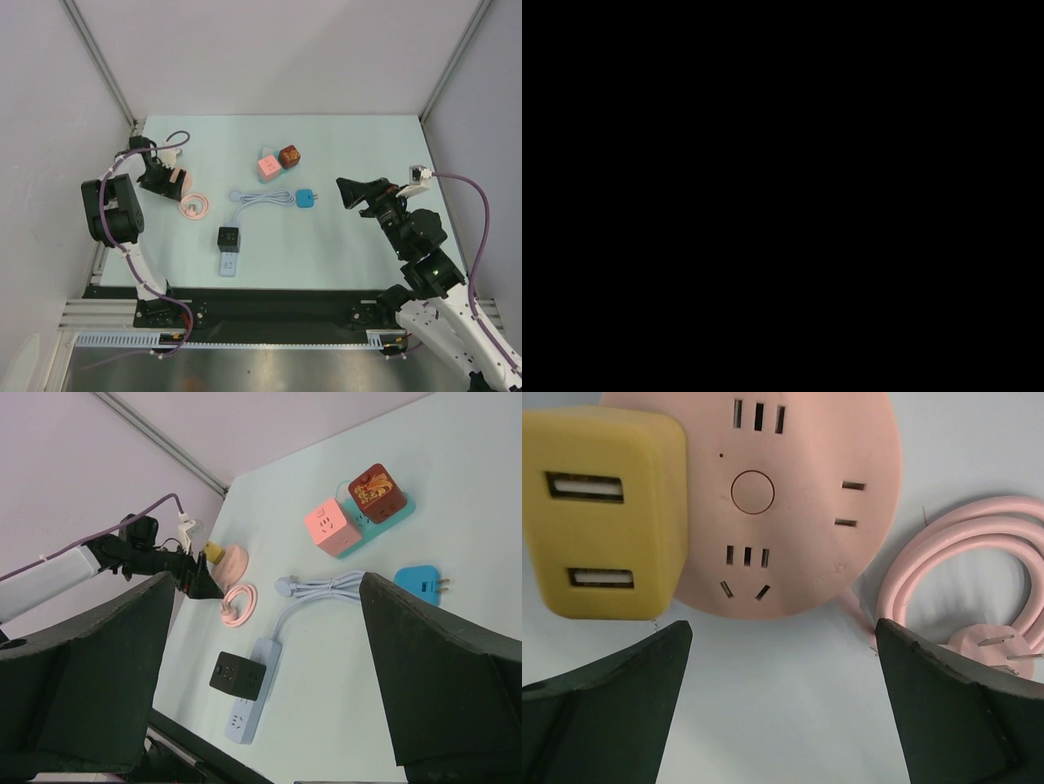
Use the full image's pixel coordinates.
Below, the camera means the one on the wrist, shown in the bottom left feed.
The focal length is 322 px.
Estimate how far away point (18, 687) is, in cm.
6.1
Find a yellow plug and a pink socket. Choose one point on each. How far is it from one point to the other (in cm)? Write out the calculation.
Yellow plug: pixel (214, 551), depth ≈ 75.4 cm
Pink socket: pixel (236, 562), depth ≈ 71.7 cm
Gap across the image ≈ 6.4 cm
Depth gap = 75.4 − 71.7 = 3.7 cm
Total distance = √(gap across the image² + depth gap²) = √(6.4² + 3.7²) = 7.4 cm
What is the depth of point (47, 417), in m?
0.736
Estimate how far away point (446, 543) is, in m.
0.409
